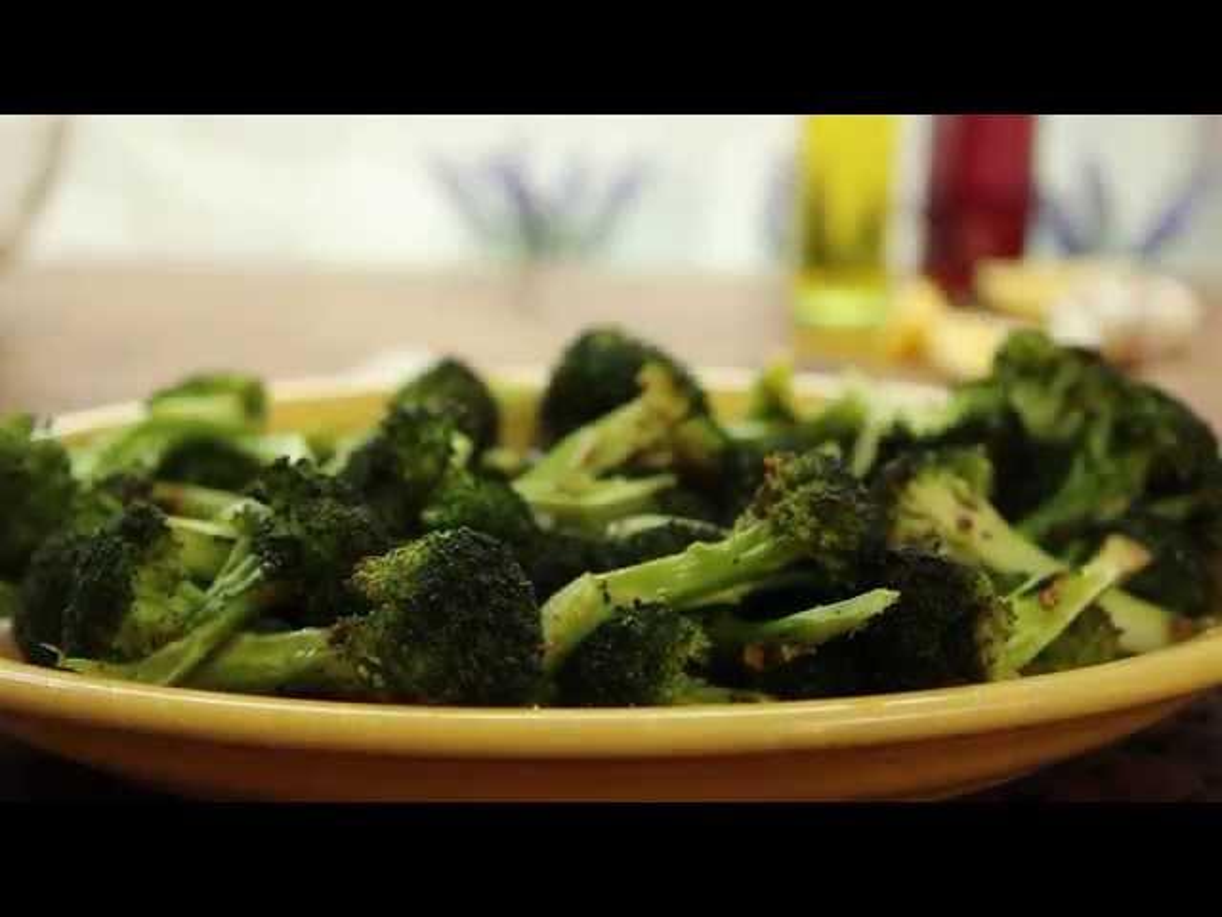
Weighing the broccoli stem seen at (1018, 556) against the charred broccoli piece seen at (409, 633) for camera distance, the nearer is the charred broccoli piece.
Taking depth into account, the charred broccoli piece seen at (409, 633) and the broccoli floret seen at (948, 627) are 10.5 cm apart.
Seen from the camera, the broccoli floret seen at (948, 627) lies at a depth of 54.4 cm.
